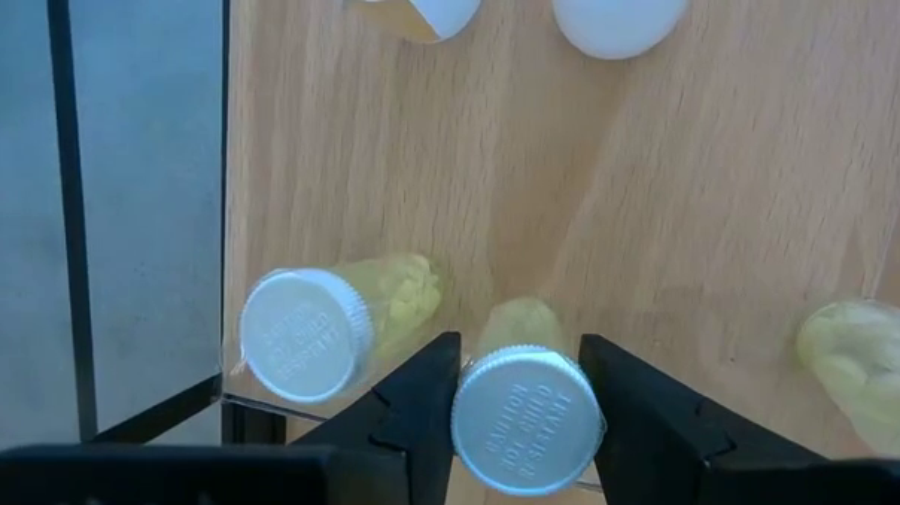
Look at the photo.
**Question:** Is the yellowish bottle near (330, 318) on the gripper's right or left side? Tell me briefly.
**Answer:** Confirmed: left.

**Question:** please estimate depth for the yellowish bottle near (330, 318)
Tell me briefly.
**Answer:** Estimated at 9.4cm.

**Question:** gripper-frame offset to the white cap near (306, 334)? Tell me briefly.
**Answer:** About 4.4cm left, 1.1cm up and 1.2cm back.

**Question:** What's the vertical misalignment between the gripper heading and the yellowish bottle near (330, 318), seen in the wrist cam? Tell me briefly.
**Answer:** Moving 1.5cm up aligns it.

